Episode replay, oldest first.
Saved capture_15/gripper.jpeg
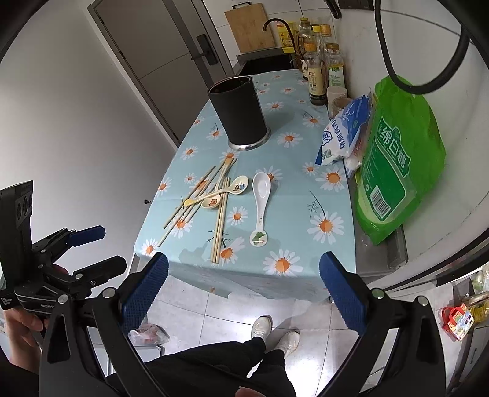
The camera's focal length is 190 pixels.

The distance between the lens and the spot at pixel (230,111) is 37.8 centimetres.
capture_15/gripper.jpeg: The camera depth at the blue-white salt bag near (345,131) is 31.1 centimetres.
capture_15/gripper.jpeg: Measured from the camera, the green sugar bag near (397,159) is 16.0 centimetres away.
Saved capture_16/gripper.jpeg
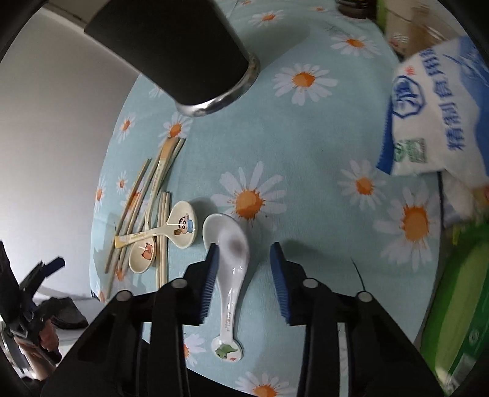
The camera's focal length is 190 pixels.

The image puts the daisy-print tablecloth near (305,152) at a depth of 13.8 centimetres.
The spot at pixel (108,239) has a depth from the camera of 23.2 centimetres.
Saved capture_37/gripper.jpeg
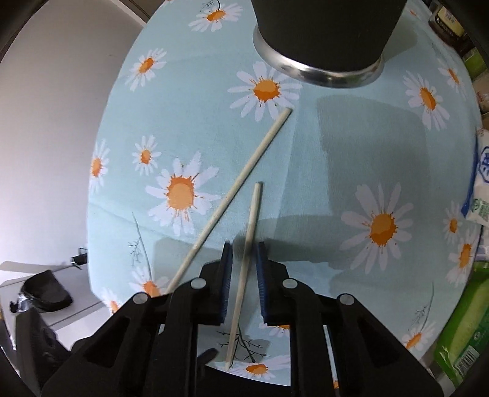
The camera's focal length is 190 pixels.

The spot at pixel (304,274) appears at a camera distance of 12.2 centimetres.
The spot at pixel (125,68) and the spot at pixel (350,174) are 27.9 centimetres apart.
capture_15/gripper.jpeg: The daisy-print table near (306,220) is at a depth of 31.1 centimetres.
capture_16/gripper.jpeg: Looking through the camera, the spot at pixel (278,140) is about 14.9 centimetres away.
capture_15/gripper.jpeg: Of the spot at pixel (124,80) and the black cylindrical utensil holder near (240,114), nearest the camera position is the black cylindrical utensil holder near (240,114).
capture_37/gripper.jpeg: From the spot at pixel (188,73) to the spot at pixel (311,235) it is 17.2 centimetres.
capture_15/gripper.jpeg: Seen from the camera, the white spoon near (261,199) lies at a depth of 35.7 centimetres.
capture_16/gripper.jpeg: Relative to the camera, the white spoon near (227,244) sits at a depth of 13.4 centimetres.
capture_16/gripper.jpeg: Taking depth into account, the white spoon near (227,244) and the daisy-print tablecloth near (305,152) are 9.2 centimetres apart.
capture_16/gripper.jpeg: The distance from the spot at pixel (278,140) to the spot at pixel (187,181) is 9.4 centimetres.
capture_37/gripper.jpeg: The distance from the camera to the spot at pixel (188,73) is 13.7 centimetres.
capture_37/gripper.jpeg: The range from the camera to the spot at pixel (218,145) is 13.3 centimetres.
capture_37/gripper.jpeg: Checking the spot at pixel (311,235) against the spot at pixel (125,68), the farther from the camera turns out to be the spot at pixel (125,68).
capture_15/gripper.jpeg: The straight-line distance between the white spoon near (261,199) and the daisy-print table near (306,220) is 9.4 centimetres.
